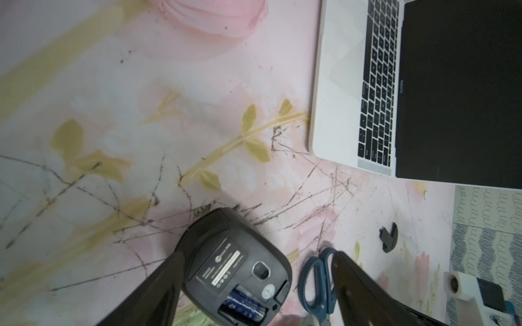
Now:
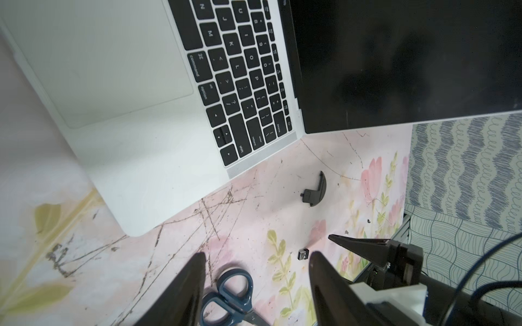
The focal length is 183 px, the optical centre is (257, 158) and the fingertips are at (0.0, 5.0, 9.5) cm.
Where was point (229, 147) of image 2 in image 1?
[362, 145]
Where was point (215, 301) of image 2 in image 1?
[313, 271]
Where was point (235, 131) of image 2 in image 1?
[367, 138]
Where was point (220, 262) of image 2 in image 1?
[326, 234]
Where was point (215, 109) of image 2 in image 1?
[363, 117]
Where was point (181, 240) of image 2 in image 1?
[318, 188]
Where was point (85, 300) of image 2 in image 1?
[268, 176]
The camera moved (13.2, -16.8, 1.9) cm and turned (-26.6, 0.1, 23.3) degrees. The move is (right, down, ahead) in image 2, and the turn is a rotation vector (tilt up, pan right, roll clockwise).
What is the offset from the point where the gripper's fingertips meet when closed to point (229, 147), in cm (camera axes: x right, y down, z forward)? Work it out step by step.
Match in image 1: (362, 145)
Lens distortion: small
Without the rotation = (362, 145) rotated by (26.6, -0.1, -23.3) degrees = (349, -2)
Parallax in y = -2 - 147 = -149 px
Pixels from centre = -2 - 158 = -160 px
Depth = (focal length * move down - pixels from centre * move ahead) / parallax = (183 * (-16.8) - (-160) * 1.9) / (-149) = (-3074.4 - (-304)) / (-149) = -2770.4 / (-149) = 18.6 cm
Right of the camera = (x - centre x) * depth / focal length = (229 - 257) * 18.6 / 183 = -2.8 cm
Down from the camera = (y - centre y) * depth / focal length = (147 - 158) * 18.6 / 183 = -1.1 cm
From the fingertips = (right, down, depth) - fingertips = (-2.8, -1.1, 18.6) - (0.0, 5.0, 9.5) = (-2.8, -6.1, 9.1) cm
If I closed now, would that point be between the fingertips? no
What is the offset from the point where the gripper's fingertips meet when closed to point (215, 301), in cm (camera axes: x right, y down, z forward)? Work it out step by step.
Match in image 1: (313, 271)
Lens distortion: small
Without the rotation = (313, 271) rotated by (26.6, -0.1, -23.3) degrees = (325, 150)
Parallax in y = 150 - 301 = -151 px
Pixels from centre = 150 - 158 = -8 px
Depth = (focal length * move down - pixels from centre * move ahead) / parallax = (183 * (-16.8) - (-8) * 1.9) / (-151) = (-3074.4 - (-15.2)) / (-151) = -3059.2 / (-151) = 20.3 cm
Right of the camera ≈ -4.7 cm
Down from the camera ≈ 14.9 cm
From the fingertips = (right, down, depth) - fingertips = (-4.7, 14.9, 20.3) - (0.0, 5.0, 9.5) = (-4.7, 9.9, 10.8) cm
If I closed now, would that point be between the fingertips? no
